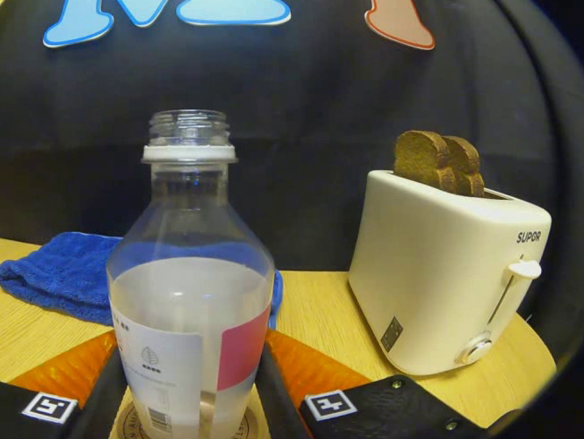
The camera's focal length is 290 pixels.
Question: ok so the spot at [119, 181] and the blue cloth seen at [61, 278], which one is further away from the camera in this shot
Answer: The spot at [119, 181]

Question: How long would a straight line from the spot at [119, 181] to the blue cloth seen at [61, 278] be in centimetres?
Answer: About 16.8 cm

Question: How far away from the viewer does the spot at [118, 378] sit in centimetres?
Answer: About 8.6 cm

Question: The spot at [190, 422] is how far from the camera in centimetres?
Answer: About 8.8 cm

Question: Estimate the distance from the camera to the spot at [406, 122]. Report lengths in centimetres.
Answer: About 37.3 cm

